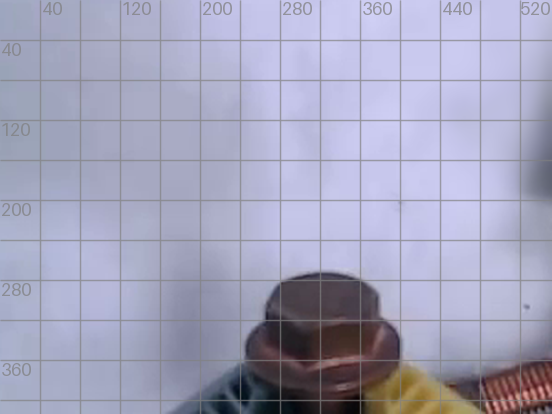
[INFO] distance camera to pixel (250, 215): 156 millimeters.
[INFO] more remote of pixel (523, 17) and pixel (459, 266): Pixel (459, 266).
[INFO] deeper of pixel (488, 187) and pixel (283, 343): Pixel (488, 187).
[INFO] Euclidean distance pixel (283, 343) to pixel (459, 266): 51 millimeters.
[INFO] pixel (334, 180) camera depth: 150 millimeters.
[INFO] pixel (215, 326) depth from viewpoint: 169 millimeters.
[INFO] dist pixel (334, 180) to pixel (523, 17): 43 millimeters.
